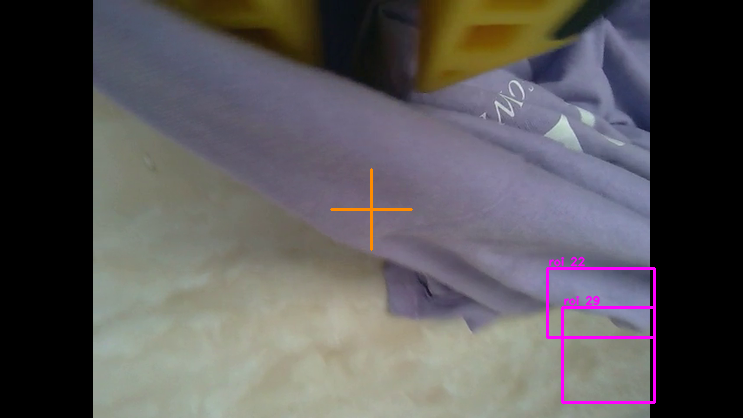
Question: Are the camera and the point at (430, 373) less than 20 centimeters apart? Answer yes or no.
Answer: No.

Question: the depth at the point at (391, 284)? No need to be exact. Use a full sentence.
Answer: The point at (391, 284) lies at roughly 25 centimeters from the camera.

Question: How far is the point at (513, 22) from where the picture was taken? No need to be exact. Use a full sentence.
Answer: The range from the camera to the point at (513, 22) is 6 centimeters.

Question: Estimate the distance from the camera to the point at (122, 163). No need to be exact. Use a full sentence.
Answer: The distance between the camera and the point at (122, 163) comes out to 16 centimeters.

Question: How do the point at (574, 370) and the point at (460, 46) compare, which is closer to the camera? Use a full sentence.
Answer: Comparing how far the point at (574, 370) and the point at (460, 46) are from the camera, the nearer is the point at (460, 46).

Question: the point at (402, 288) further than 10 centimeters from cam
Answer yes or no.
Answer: Yes.

